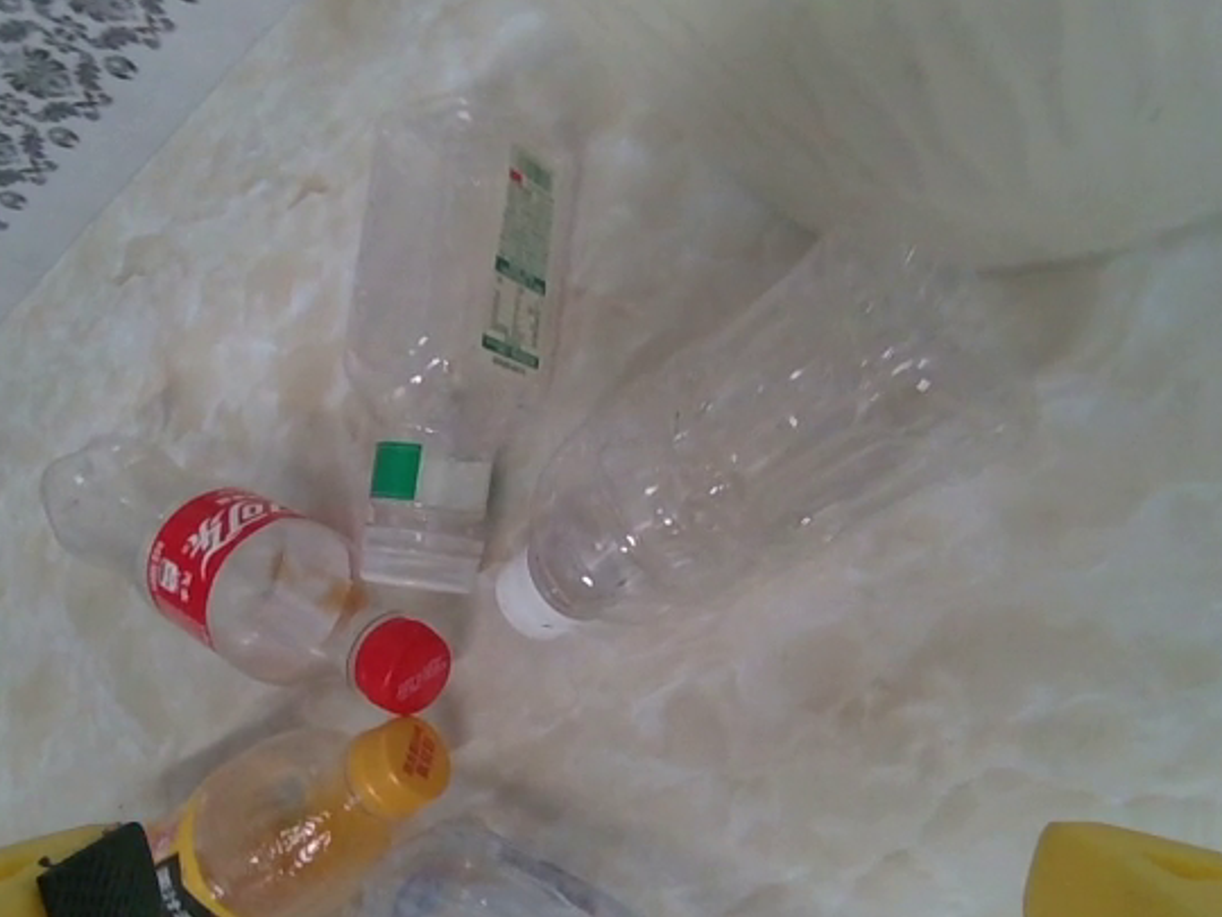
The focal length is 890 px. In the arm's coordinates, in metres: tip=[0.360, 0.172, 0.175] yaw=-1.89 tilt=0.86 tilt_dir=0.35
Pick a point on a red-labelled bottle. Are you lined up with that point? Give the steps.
Red-labelled bottle: pixel (227, 576)
Going straight down, the gripper lands at: (970, 769)
Offset right in the image ≈ -0.230 m
Offset up in the image ≈ 0.061 m
Image right, in the arm's axes = (cos(yaw), sin(yaw)) = (cos(-1.89), sin(-1.89)) = (-0.314, -0.949)
Image up, in the arm's axes = (-sin(yaw), cos(yaw)) = (0.949, -0.314)
Move = offset right × image right + offset up × image up = -0.230 × (-0.314, -0.949) + 0.061 × (0.949, -0.314) = (0.130, 0.199) m
Goal = tip + move = (0.360, 0.172) + (0.130, 0.199) = (0.490, 0.371) m
Distance to move = √(0.130² + 0.199²) = 0.238 m
Lined up (within 0.02 m)? 0.238 ≥ 0.02, so no
